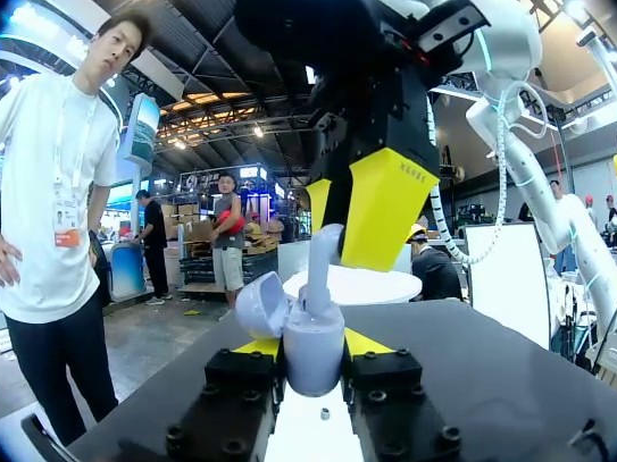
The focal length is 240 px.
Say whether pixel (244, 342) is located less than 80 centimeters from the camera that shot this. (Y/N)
Y.
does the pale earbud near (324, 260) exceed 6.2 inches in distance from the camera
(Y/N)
N.
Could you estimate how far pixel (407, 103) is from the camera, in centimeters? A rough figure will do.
7 centimeters.
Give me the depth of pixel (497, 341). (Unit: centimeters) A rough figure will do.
32 centimeters.
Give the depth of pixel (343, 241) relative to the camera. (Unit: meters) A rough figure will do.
0.08 meters.
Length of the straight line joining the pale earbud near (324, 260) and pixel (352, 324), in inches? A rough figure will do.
19 inches.
